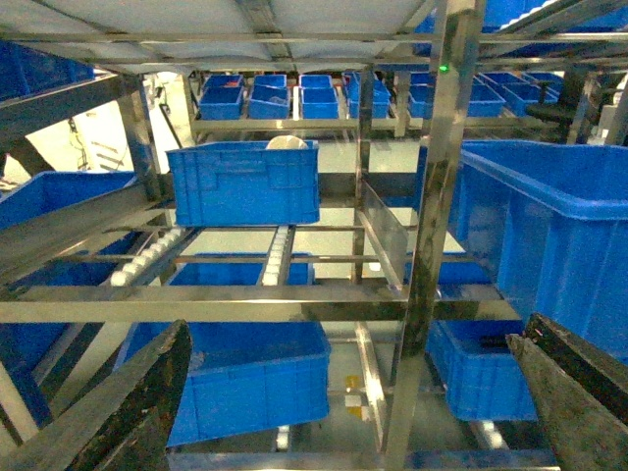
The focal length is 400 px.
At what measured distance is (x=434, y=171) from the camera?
0.461 meters

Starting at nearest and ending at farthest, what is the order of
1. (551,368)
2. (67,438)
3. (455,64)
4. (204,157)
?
(67,438) → (551,368) → (455,64) → (204,157)

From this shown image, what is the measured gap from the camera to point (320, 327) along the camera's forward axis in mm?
915

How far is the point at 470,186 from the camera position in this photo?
2.118 ft

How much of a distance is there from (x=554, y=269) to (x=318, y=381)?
54.3cm

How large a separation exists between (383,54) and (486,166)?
1.272 ft

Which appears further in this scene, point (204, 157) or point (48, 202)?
point (48, 202)

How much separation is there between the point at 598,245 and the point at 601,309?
74 mm

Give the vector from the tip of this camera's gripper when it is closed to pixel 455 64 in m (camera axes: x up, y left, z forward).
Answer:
(0.209, -0.126, 0.307)

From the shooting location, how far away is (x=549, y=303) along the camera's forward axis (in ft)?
1.373

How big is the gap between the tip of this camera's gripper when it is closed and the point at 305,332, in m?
0.937

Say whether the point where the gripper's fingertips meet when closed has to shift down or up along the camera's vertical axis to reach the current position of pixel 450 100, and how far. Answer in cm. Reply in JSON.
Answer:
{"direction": "up", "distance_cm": 17.8}

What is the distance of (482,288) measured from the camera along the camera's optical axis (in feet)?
1.932

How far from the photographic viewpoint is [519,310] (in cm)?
48.5

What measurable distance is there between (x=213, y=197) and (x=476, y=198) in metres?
0.518

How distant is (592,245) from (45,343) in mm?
984

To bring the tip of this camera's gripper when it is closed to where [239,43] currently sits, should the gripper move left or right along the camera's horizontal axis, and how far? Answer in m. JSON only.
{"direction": "left", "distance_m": 0.153}

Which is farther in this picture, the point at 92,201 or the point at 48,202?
the point at 48,202

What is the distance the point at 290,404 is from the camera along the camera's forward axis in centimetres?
81.7

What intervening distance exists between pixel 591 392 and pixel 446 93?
0.400 meters

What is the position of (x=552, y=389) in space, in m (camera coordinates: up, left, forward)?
(-0.032, -0.051, 0.090)

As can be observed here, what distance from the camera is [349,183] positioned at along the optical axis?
1.234m

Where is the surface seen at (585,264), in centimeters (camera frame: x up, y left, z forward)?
(-1.8, -25.0, 38.2)

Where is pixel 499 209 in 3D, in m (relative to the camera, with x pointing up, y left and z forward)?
(0.049, -0.233, 0.530)

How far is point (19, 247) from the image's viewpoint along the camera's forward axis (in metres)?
0.731

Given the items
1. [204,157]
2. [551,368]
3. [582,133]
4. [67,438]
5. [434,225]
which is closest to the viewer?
[67,438]

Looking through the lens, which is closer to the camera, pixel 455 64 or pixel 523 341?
pixel 523 341
